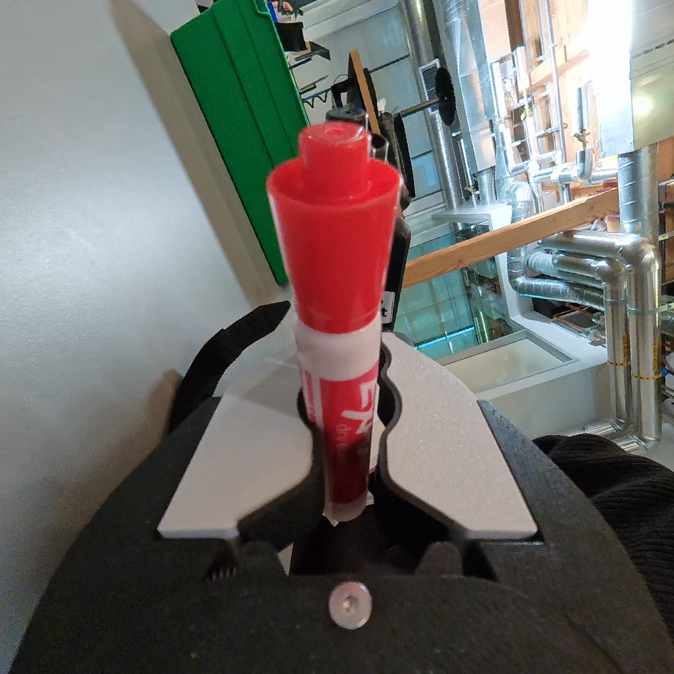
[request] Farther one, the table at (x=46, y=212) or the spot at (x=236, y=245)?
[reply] the spot at (x=236, y=245)
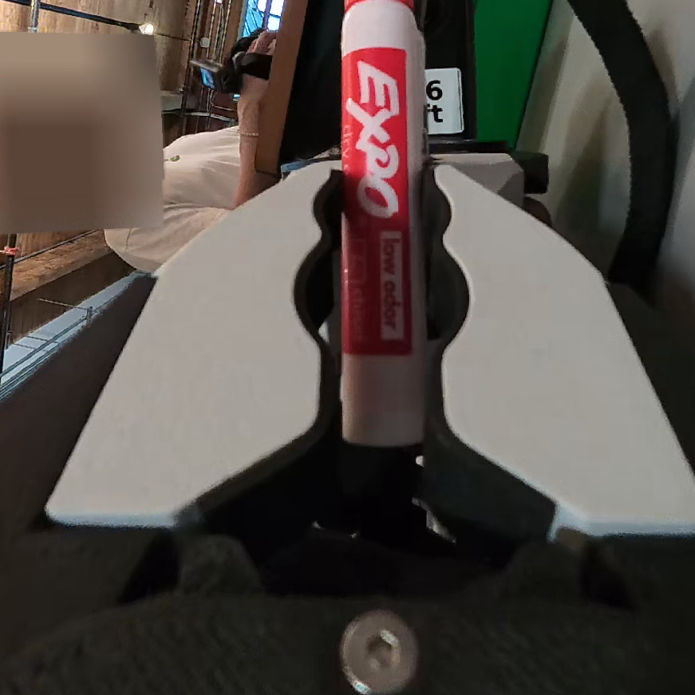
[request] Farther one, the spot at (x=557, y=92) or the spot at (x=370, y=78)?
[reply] the spot at (x=557, y=92)
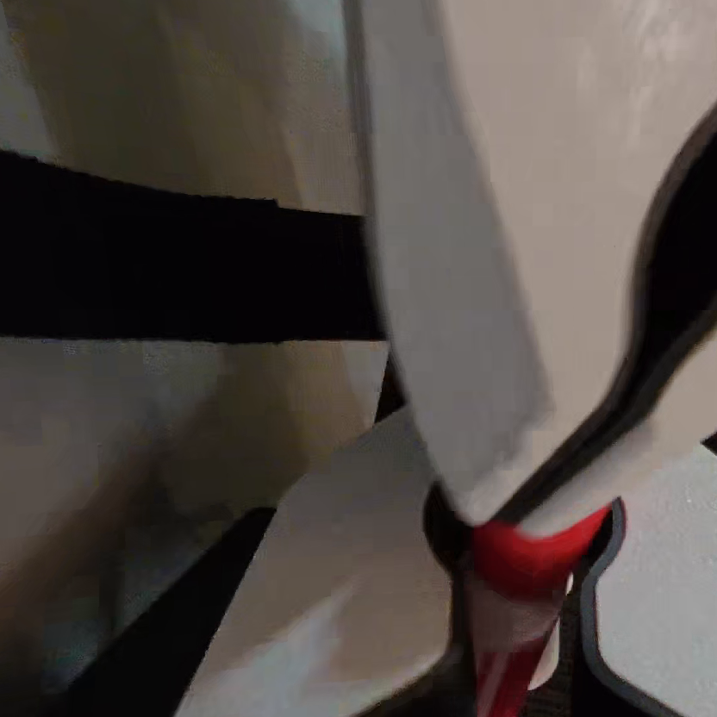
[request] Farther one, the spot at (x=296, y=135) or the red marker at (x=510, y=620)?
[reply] the spot at (x=296, y=135)
